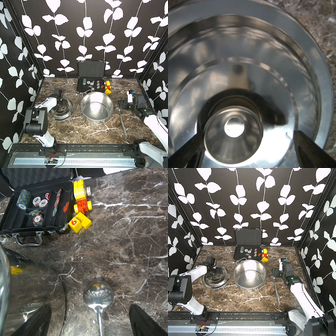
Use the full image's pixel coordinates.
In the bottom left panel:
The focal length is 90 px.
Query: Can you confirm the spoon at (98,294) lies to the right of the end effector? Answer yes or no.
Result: Yes.
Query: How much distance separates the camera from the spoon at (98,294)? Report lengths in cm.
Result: 20.7
